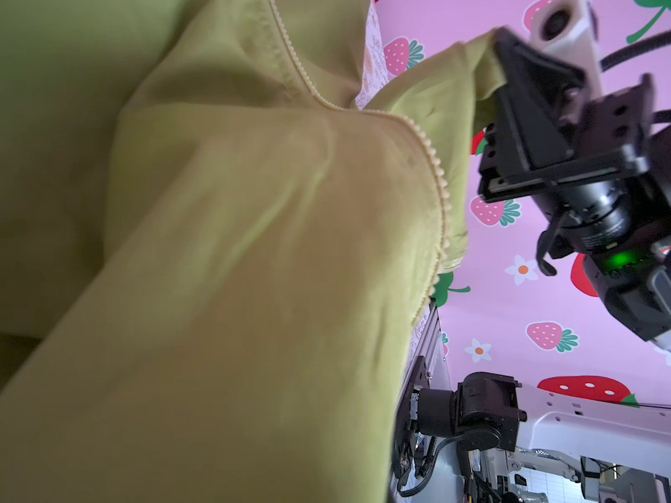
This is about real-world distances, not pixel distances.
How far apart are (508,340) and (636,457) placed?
1.161 feet

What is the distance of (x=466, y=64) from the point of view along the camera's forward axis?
0.525ft

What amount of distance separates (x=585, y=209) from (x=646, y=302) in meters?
0.093

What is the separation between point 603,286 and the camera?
0.761 feet

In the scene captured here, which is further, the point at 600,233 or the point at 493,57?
the point at 600,233

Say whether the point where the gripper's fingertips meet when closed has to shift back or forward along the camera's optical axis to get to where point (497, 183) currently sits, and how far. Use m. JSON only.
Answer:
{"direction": "forward", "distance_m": 0.130}

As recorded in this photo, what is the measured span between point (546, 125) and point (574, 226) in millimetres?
103

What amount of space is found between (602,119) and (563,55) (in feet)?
0.261

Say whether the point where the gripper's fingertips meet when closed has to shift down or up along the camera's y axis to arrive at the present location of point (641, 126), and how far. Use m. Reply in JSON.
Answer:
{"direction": "up", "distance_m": 0.122}

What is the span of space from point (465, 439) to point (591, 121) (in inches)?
14.85

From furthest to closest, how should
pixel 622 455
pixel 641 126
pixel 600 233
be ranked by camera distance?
pixel 622 455, pixel 600 233, pixel 641 126

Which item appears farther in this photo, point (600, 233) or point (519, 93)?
point (600, 233)

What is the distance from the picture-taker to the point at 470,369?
2.295 ft

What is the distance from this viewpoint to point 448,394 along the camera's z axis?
1.334 ft

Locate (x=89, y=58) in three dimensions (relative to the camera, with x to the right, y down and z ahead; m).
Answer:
(-0.074, -0.055, 0.092)

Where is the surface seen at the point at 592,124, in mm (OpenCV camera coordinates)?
(162, -74, 171)

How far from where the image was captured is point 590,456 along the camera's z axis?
0.317 metres

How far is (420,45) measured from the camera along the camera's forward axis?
59.6cm

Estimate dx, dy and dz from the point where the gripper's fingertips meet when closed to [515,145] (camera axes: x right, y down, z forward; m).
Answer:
(0.115, -0.120, 0.091)

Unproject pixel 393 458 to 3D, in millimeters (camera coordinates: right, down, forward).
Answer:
(79, 264, 368)

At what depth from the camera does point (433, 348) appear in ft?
1.999

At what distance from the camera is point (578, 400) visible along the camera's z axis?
1.091 ft

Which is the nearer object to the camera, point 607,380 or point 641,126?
point 641,126

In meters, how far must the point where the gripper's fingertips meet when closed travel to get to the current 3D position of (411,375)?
0.415

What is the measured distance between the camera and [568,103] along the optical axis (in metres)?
0.181

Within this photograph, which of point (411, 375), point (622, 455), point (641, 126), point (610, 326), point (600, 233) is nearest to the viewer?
point (641, 126)

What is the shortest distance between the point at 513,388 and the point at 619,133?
0.323m
